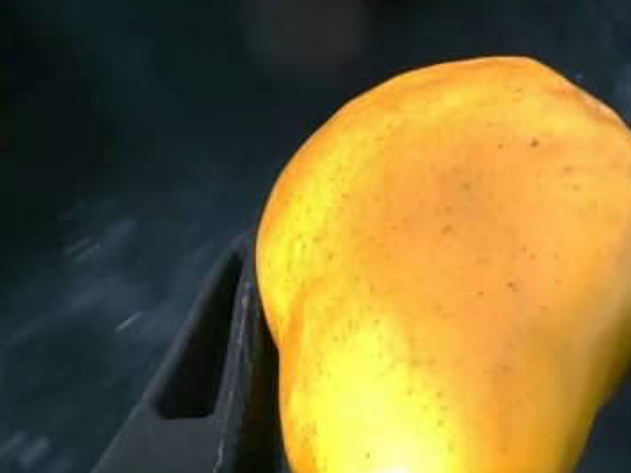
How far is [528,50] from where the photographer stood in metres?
0.203

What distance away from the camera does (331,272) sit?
0.074 m

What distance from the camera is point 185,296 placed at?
19.4 cm

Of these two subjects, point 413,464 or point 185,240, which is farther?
point 185,240

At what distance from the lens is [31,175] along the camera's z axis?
18.5 centimetres

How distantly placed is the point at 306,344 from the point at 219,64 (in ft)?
0.454

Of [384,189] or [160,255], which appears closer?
[384,189]

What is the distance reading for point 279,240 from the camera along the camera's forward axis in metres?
0.086

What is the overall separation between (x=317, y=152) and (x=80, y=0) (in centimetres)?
13.0

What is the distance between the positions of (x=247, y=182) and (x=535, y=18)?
120 millimetres

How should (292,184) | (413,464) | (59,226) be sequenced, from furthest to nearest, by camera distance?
(59,226)
(292,184)
(413,464)

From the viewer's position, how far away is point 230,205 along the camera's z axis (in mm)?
193

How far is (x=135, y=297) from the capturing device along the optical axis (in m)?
0.192

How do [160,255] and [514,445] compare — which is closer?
[514,445]

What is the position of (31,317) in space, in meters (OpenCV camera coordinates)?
(-0.085, 0.025, 0.188)

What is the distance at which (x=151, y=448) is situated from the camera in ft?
0.255

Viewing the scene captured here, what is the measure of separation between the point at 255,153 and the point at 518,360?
143 millimetres

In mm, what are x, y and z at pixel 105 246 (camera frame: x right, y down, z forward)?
(-64, 3, 189)

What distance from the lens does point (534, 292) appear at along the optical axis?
0.066m

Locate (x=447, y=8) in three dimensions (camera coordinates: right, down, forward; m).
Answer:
(0.046, -0.080, 0.198)

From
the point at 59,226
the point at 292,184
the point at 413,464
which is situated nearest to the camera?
the point at 413,464

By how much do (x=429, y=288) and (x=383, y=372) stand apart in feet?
0.037
